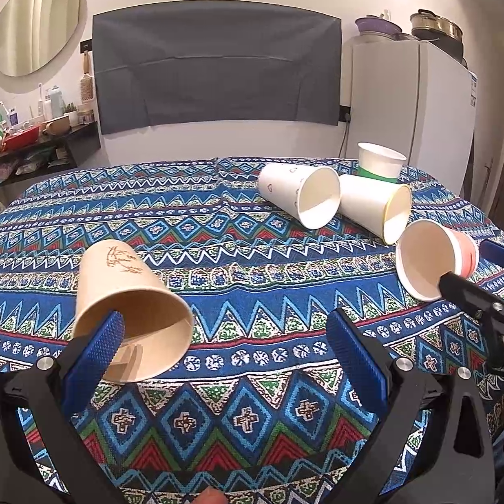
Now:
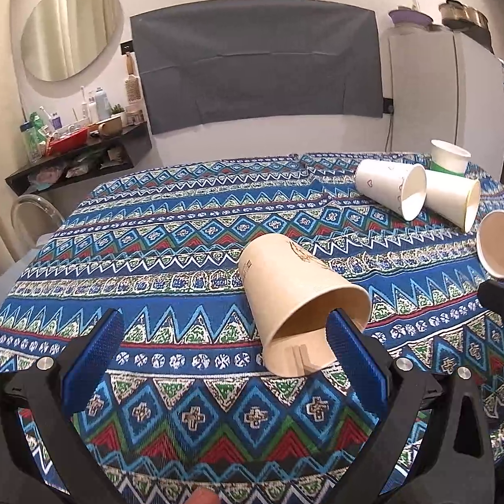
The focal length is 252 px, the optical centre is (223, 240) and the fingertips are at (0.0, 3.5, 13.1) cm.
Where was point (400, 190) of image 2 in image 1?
[296, 195]
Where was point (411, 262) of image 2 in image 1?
[295, 277]
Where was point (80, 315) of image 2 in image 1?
out of view
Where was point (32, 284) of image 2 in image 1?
out of view
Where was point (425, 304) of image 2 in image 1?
[294, 329]
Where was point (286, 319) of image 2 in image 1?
[78, 319]
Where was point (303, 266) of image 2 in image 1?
[106, 269]
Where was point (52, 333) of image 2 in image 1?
out of view
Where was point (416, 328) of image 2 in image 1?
[271, 357]
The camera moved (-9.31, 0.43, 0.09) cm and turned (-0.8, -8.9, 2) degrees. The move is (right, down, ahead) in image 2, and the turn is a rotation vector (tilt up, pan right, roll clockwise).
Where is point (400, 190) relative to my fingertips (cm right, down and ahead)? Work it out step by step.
Match in image 1: (296, 195)
Lens distortion: too large to triangulate
Estimated depth ≈ 23.4 cm
Right of the camera ≈ 20.5 cm
Down from the camera ≈ -5.8 cm
From the fingertips = (right, down, depth) - fingertips = (20.5, -5.8, 23.4) - (0.0, 3.5, 13.1) = (20.5, -9.3, 10.3) cm
Is that point where the fingertips would close? no
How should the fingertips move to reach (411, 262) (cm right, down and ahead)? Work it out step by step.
Match in image 1: (295, 277)
Lens distortion: too large to triangulate
Estimated depth ≈ 20.1 cm
Right of the camera ≈ 19.0 cm
Down from the camera ≈ 2.2 cm
From the fingertips = (right, down, depth) - fingertips = (19.0, 2.2, 20.1) - (0.0, 3.5, 13.1) = (19.0, -1.3, 7.0) cm
Is that point where the fingertips would close? no
